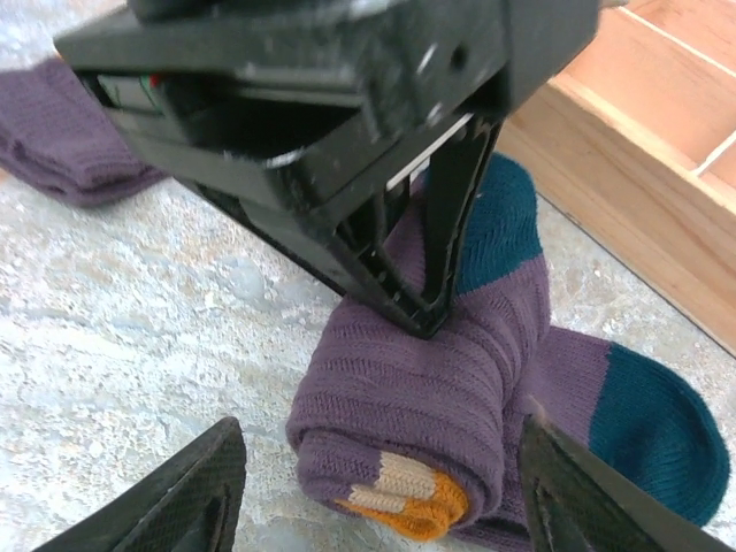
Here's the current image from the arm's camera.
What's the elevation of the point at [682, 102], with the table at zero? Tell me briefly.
It's 2.8 centimeters up.
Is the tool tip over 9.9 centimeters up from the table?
No
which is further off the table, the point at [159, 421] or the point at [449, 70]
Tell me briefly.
The point at [449, 70] is higher.
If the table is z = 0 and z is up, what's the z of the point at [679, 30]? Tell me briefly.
Its height is 2.4 centimeters.
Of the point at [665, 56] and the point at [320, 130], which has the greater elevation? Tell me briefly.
The point at [320, 130] is higher.
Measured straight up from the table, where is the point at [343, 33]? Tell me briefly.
It's 12.9 centimeters up.
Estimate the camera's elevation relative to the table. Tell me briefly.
It's 14.9 centimeters up.
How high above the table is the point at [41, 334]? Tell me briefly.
Its height is 0.0 centimeters.
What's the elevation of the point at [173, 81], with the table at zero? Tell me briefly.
It's 10.5 centimeters up.
